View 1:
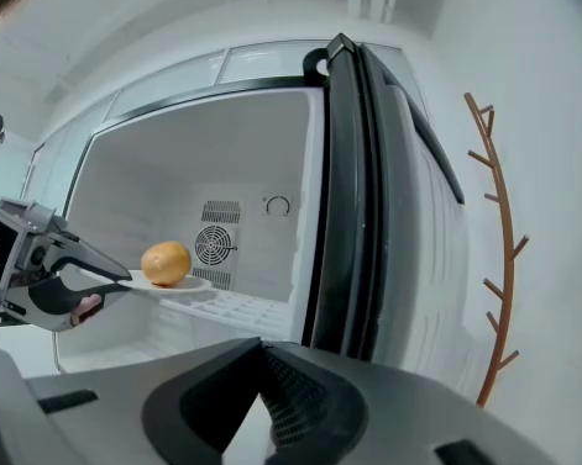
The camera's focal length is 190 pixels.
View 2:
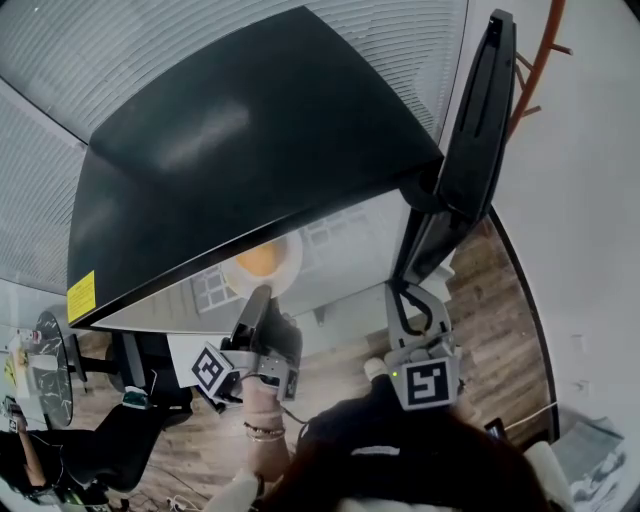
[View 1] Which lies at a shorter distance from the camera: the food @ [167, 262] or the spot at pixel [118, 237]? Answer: The food @ [167, 262]
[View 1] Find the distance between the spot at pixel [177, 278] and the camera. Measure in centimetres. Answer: 20.7 cm
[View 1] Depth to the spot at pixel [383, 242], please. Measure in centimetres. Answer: 8.9 cm
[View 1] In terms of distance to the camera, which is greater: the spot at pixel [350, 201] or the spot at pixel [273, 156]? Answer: The spot at pixel [273, 156]
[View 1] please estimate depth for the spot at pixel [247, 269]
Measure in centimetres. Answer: 33.7 cm
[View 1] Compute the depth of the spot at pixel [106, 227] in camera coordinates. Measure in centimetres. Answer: 24.1 cm
